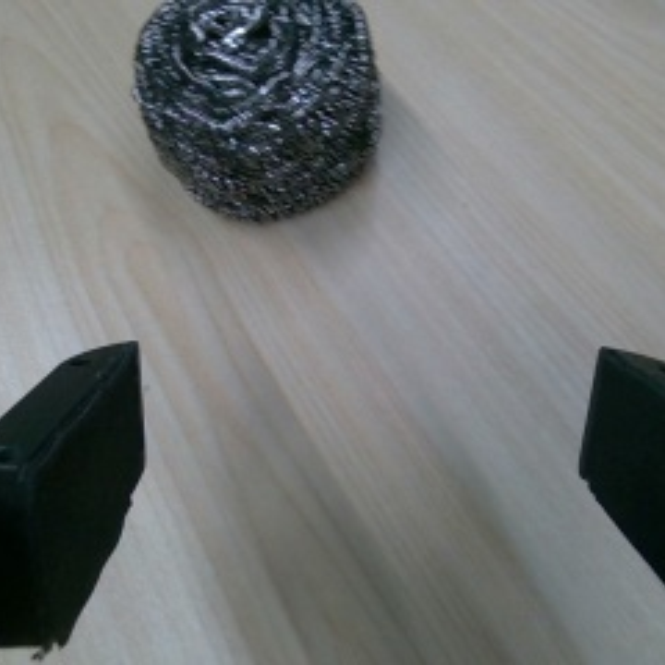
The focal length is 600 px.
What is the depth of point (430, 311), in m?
0.147
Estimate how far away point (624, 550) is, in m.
0.125
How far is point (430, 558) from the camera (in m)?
0.128
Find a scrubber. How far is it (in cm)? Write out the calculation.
Location: (259, 106)
Edge pixels: (142, 110), (378, 110)
Apparent size = 378 - 142 = 236 px
Actual size ≈ 5.4 cm
Distance = focal length · actual size / apparent size = 600 · 5.4 / 236 = 13.7 cm
